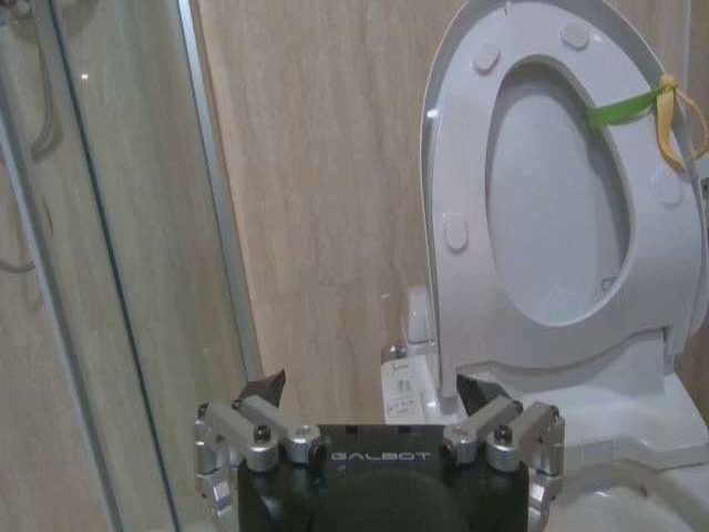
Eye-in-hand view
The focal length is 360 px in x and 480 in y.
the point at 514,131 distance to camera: 23 inches
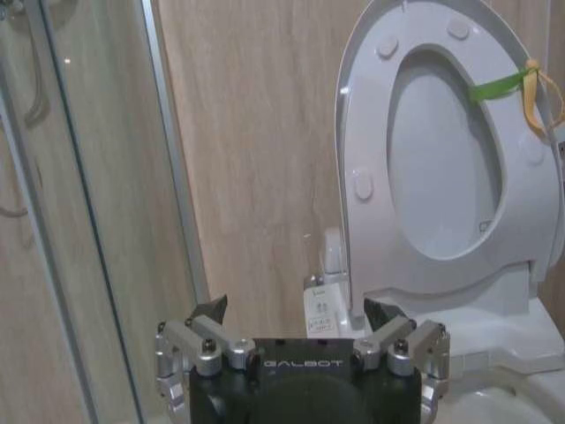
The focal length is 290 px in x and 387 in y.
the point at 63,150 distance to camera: 33 inches
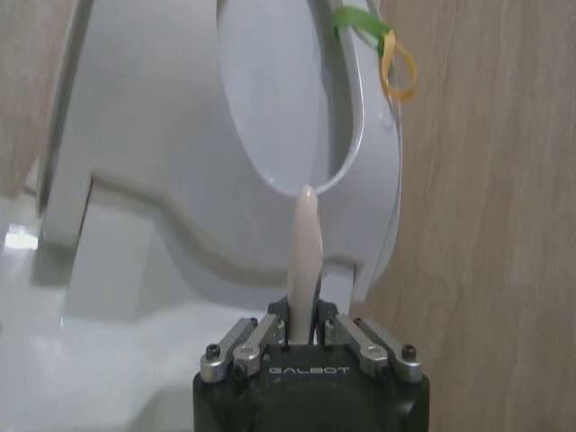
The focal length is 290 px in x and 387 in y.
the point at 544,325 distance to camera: 19 inches
